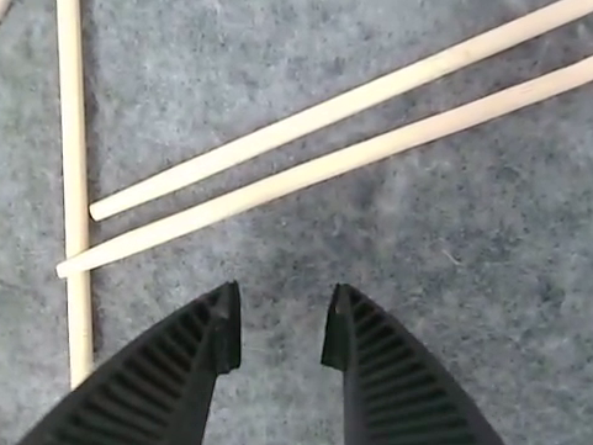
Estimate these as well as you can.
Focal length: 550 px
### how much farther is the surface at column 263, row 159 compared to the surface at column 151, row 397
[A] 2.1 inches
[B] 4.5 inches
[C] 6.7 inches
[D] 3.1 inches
A

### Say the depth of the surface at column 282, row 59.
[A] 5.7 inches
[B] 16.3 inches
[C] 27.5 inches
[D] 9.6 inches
A

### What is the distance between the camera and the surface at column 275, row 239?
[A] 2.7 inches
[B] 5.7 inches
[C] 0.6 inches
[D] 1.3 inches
B

